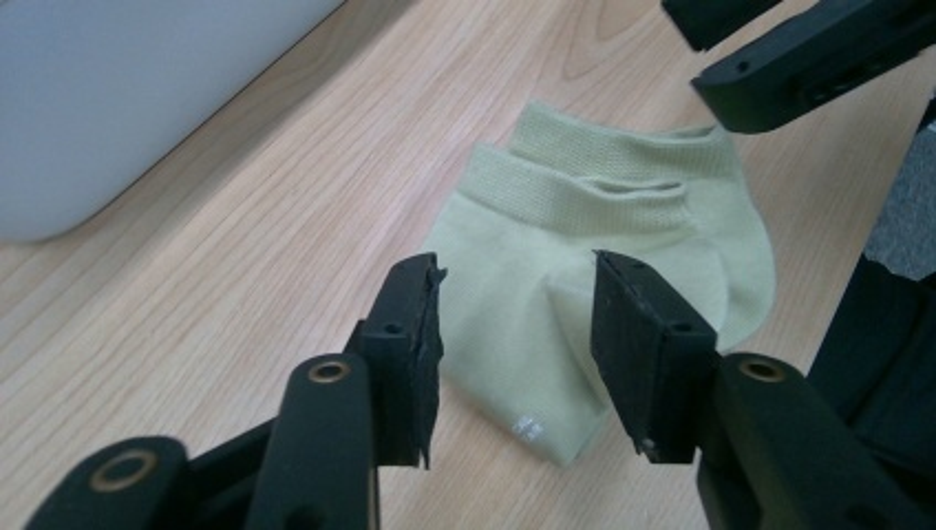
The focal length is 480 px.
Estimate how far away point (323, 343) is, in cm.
16.5
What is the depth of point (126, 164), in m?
0.169
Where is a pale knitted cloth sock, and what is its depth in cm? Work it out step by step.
Location: (524, 221)
Opposite edges: (458, 385), (624, 181)
Size in pixels = √((624 - 458)² + (385 - 181)²) = 263 px
Actual size ≈ 8.4 cm
Distance = focal length × actual size / size in pixels = 480 × 8.4 / 263 = 15.3 cm
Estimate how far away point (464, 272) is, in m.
0.156
